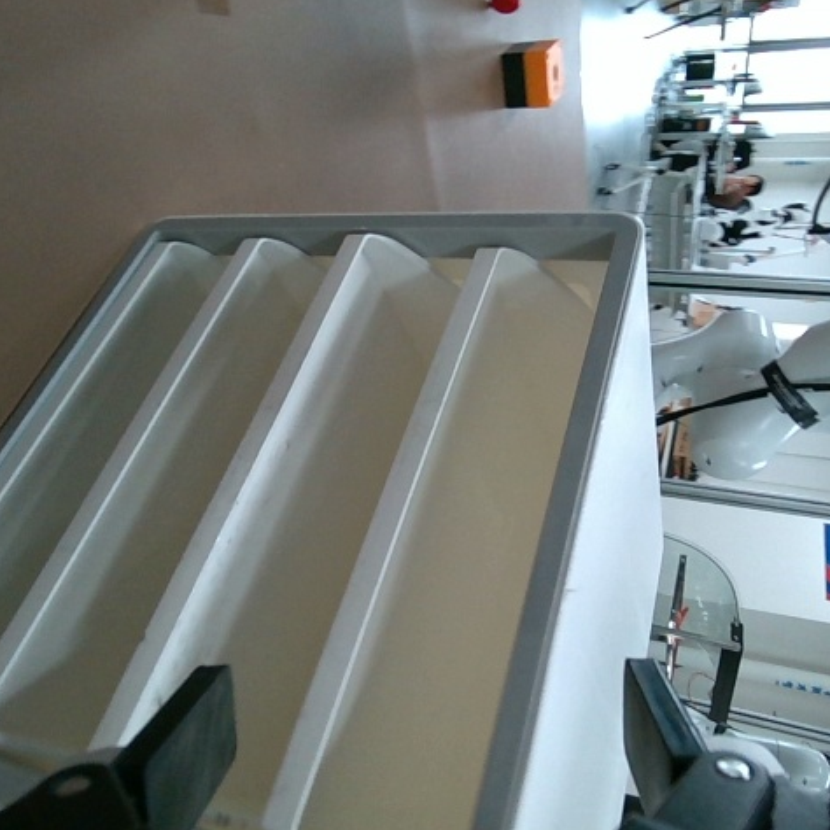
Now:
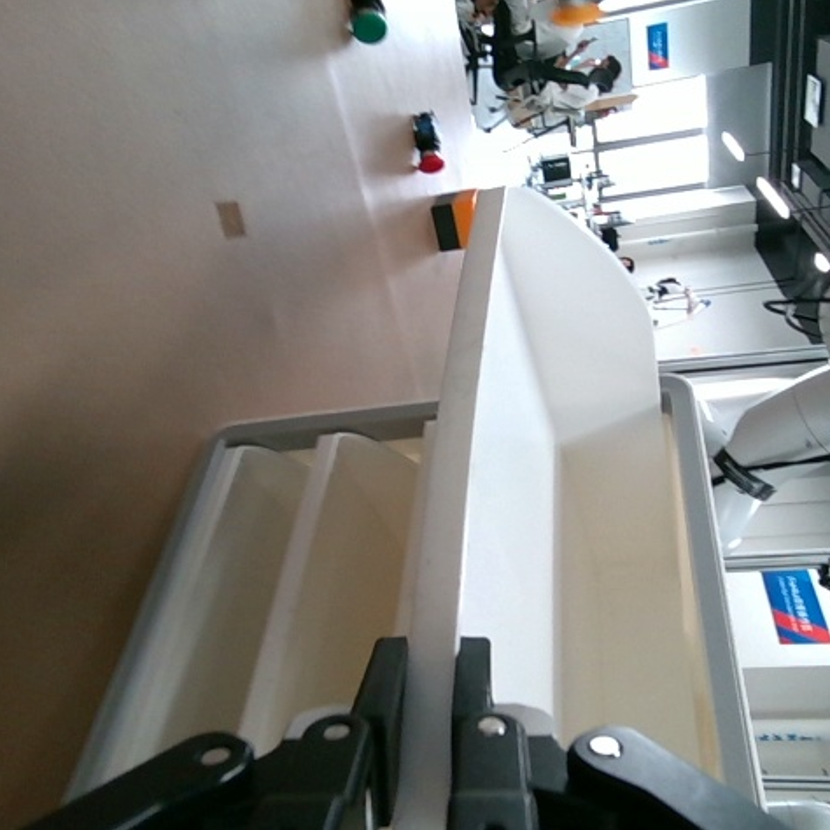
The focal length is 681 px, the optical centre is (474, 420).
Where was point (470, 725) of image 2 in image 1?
on the gripper
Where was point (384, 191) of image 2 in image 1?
[437, 20]
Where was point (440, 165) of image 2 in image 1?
[516, 5]
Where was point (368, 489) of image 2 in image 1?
[292, 300]
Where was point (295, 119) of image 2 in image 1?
out of view
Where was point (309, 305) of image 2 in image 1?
[309, 119]
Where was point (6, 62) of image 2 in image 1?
out of view
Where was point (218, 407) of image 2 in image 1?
[165, 196]
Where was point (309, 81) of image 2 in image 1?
out of view
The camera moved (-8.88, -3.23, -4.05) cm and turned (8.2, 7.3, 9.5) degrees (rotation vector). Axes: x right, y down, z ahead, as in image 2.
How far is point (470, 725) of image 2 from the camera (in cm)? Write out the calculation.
Same point in image 1: it moves with the camera, so can't triangulate
Depth ≈ 11.9 cm
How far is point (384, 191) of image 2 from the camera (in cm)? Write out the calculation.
Same point in image 1: (437, 20)
Lens distortion: small
Without the rotation = (437, 20) rotated by (-8.2, -7.3, -9.5) degrees = (300, 153)
Disparity in x = 300 - 384 = -84 px
Pixels from centre = 300 - 474 = -174 px
Depth = (focal length × move right - pixels from centre × move ahead) / disparity = (681 × (-8.88) - (-174) × (-4.05)) / (-84) = (-6047.28 - 704.7) / (-84) = -6751.98 / (-84) = 80.4 cm
